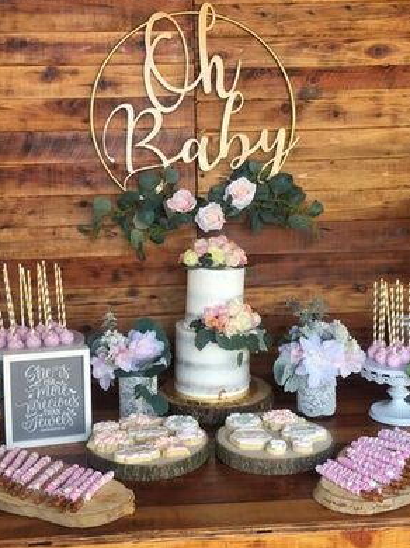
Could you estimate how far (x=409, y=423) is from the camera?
97.1 inches

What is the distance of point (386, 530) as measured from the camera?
1.94 metres

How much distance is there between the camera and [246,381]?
8.37 feet

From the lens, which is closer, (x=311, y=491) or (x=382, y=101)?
(x=311, y=491)

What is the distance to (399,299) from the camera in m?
2.89

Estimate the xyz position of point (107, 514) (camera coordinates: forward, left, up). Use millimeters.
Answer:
(1921, 229, -564)

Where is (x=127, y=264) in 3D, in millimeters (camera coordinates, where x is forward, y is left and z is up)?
(2861, 276, 33)

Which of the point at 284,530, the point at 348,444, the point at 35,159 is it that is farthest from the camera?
the point at 35,159

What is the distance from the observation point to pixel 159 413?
95.5 inches

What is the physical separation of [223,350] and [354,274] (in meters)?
0.73

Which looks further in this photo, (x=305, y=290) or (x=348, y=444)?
(x=305, y=290)

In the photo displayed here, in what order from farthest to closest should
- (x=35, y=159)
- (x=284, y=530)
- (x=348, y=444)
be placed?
(x=35, y=159) > (x=348, y=444) > (x=284, y=530)

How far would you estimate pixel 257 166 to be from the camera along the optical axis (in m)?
2.74

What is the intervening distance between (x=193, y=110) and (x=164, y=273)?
0.58 m

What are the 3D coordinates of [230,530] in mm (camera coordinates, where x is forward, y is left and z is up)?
(1901, -59, -591)

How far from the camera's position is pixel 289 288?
9.65 feet

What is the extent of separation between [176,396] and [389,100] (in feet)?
4.24

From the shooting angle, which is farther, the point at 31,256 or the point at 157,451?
the point at 31,256

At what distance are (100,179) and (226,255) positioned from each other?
1.95ft

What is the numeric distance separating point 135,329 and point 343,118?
1074 mm

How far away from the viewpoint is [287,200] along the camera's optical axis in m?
2.78

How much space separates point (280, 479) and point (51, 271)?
1.14 metres

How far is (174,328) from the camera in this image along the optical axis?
2.72 m
